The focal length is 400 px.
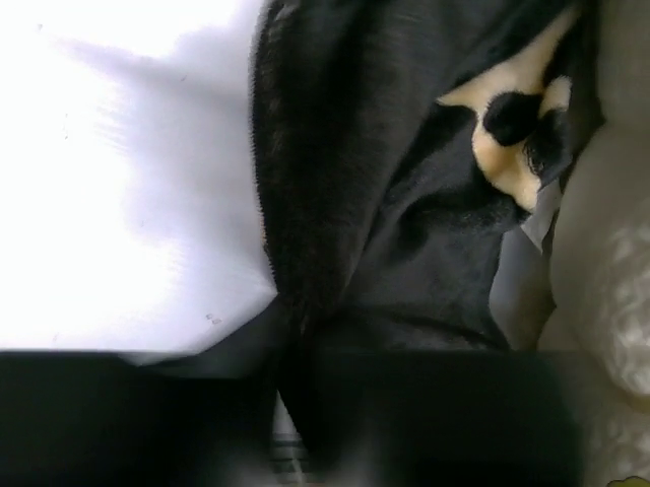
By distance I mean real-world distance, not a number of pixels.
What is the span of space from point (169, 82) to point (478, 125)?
0.508 feet

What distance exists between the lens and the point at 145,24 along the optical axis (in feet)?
0.527

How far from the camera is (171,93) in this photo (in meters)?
0.174

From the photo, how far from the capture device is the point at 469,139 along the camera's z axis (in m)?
0.212

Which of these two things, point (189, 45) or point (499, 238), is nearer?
point (189, 45)

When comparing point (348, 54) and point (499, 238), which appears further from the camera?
point (499, 238)

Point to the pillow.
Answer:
[609,264]

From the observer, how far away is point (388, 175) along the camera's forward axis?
7.51 inches

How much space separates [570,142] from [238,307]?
0.202 metres

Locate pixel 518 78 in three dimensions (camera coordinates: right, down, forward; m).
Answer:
(0.102, -0.089, 0.207)

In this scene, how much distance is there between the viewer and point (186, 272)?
209mm

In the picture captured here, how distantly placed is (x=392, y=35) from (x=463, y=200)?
98 millimetres

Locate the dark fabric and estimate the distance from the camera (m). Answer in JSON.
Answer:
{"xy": [345, 203], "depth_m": 0.173}

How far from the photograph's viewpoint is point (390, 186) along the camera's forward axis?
0.203m

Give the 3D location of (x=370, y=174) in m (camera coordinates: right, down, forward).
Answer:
(0.020, -0.033, 0.181)

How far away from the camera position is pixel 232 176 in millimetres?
196

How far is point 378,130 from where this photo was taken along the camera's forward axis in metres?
0.181
